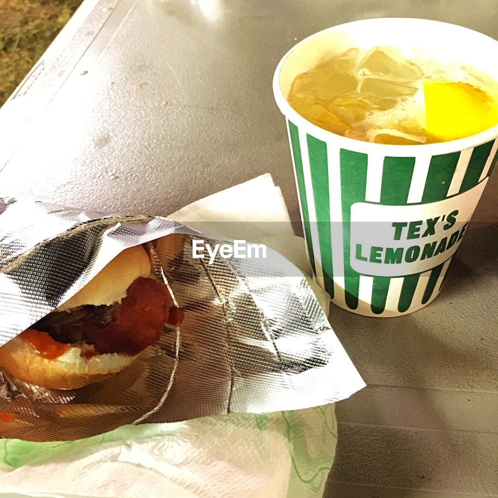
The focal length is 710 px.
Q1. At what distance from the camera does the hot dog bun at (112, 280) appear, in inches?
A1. The camera is 12.6 in from the hot dog bun at (112, 280).

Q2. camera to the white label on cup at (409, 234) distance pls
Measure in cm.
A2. The white label on cup at (409, 234) sits about 30.4 cm away.

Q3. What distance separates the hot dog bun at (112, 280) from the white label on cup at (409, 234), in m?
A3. My estimate is 0.132 m.

